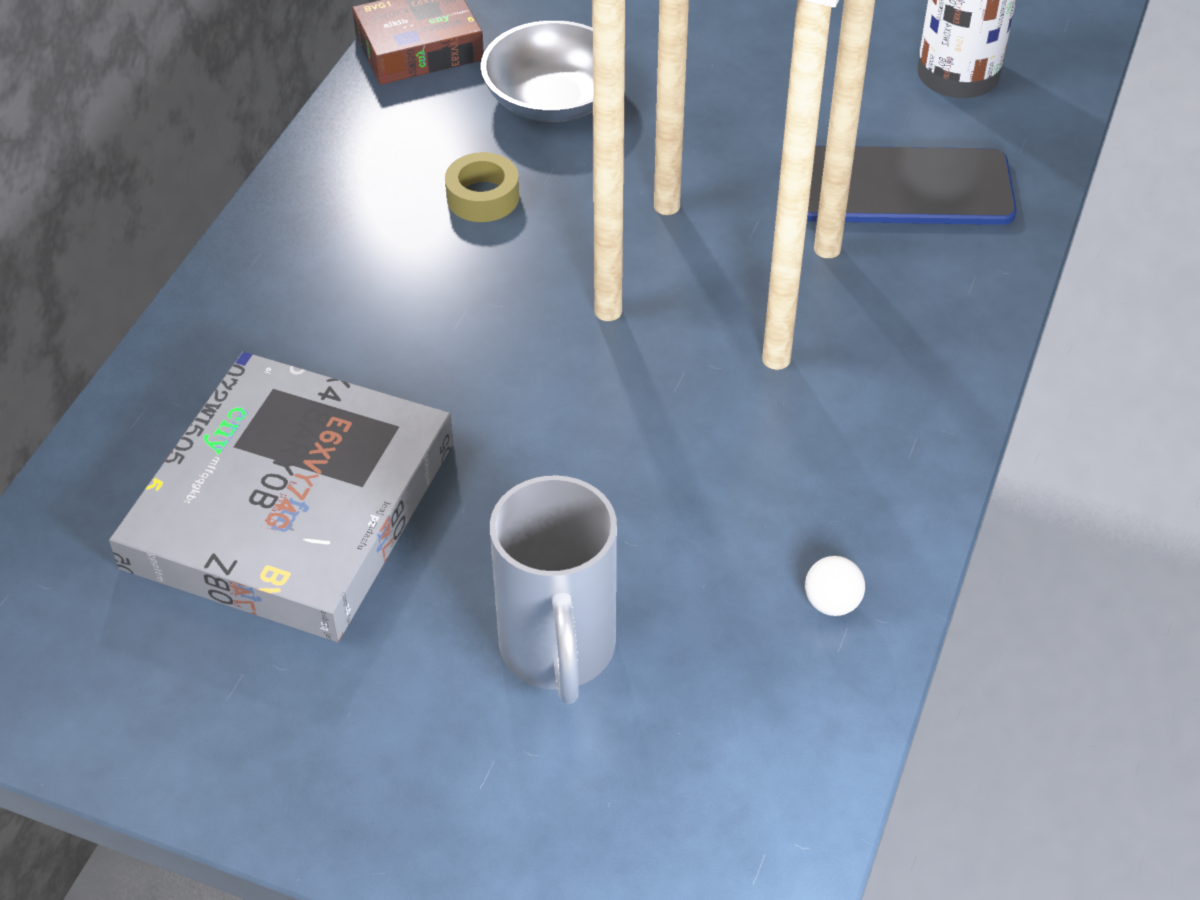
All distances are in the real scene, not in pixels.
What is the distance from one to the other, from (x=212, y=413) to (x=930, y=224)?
499 mm

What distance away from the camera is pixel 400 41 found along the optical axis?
4.312 ft

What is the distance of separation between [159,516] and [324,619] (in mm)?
119

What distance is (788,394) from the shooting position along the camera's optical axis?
3.694 ft

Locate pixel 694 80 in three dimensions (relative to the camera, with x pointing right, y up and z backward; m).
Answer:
(0.070, 0.273, -1.327)

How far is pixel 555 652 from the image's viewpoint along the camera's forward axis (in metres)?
0.96

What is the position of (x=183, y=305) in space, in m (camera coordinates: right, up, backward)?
(-0.273, 0.095, -1.177)

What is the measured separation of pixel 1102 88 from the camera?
132.1 centimetres

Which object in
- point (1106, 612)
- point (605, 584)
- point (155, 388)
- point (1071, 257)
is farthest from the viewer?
point (1071, 257)

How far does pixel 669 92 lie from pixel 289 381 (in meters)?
0.30

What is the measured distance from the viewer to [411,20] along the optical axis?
133.1 cm

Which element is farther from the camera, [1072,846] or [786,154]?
[1072,846]

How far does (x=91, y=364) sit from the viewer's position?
1.52 meters

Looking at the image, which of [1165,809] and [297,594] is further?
[1165,809]

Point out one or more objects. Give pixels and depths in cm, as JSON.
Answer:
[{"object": "ball", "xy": [835, 585], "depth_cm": 99.3}, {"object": "box", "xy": [285, 495], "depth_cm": 103.6}]

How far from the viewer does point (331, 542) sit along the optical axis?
1014mm

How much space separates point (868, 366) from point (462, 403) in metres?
0.26

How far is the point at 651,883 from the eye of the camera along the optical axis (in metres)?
0.91
